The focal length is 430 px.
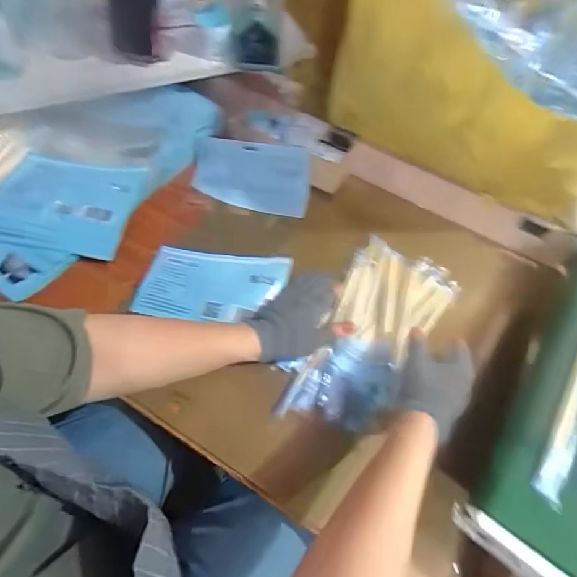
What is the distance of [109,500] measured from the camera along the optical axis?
27.3 cm

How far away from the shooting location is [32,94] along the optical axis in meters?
0.627

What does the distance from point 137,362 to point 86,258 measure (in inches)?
10.57

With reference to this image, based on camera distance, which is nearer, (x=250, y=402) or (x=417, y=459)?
(x=417, y=459)

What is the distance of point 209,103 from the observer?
707 millimetres

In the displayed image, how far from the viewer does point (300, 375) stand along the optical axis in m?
0.545

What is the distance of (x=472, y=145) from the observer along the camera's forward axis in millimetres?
513

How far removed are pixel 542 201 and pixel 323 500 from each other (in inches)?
19.25

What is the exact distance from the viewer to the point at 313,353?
21.43 inches

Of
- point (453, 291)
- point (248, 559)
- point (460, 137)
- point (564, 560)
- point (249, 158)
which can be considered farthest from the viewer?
point (249, 158)

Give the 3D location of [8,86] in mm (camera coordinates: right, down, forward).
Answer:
(-401, -291, 616)

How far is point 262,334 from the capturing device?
555mm

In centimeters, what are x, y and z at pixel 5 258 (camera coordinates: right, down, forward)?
(-38.7, -4.2, 60.2)

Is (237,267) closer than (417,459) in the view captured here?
No

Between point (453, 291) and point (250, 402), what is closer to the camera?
point (250, 402)

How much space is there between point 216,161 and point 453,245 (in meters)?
0.400

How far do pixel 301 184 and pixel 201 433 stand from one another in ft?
1.303

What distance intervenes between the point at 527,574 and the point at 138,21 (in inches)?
39.95

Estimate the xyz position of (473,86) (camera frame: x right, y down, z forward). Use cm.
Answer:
(20.1, -22.0, 45.0)

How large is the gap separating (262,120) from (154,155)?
188 millimetres

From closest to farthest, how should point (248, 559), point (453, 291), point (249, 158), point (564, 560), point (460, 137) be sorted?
point (564, 560)
point (248, 559)
point (460, 137)
point (453, 291)
point (249, 158)

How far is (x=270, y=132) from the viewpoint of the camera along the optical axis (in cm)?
69.7

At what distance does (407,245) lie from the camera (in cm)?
68.2
